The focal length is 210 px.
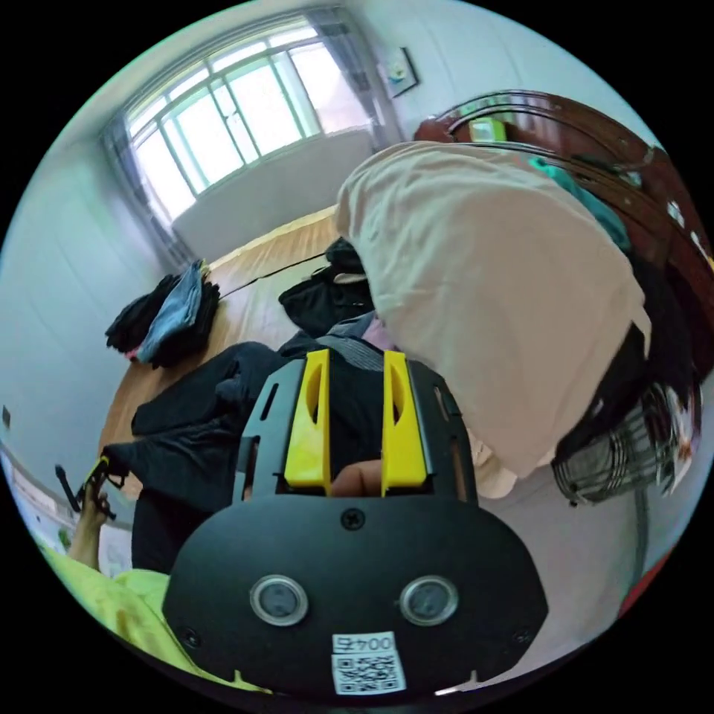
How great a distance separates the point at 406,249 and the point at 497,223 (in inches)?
5.19

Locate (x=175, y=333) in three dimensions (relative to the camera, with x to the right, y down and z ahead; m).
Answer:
(-0.559, -0.093, 0.486)

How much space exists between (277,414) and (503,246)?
0.845ft

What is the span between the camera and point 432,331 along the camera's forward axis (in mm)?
240

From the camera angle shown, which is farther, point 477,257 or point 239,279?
point 239,279

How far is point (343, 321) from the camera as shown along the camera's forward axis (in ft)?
1.398

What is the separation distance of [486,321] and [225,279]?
116.8 centimetres

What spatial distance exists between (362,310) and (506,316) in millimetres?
302

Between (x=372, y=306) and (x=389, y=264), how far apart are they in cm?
14.5

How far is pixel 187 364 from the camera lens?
22.01 inches

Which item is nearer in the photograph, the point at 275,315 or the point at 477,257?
the point at 477,257

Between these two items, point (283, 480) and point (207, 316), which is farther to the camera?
point (207, 316)

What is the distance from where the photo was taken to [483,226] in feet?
0.593

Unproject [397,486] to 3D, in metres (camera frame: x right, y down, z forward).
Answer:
(0.013, 0.040, 0.060)

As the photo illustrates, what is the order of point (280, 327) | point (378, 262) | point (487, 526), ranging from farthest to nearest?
point (280, 327) > point (378, 262) > point (487, 526)

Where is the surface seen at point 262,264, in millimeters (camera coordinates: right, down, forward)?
(-442, -458, 837)

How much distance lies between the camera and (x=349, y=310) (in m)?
0.452

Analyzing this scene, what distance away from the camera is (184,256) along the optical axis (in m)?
1.499

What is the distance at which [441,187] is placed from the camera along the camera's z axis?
209mm

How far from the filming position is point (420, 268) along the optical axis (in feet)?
0.815

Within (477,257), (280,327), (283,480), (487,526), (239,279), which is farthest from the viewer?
(239,279)

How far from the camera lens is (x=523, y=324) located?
0.172 metres

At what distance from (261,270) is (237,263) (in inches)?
15.28
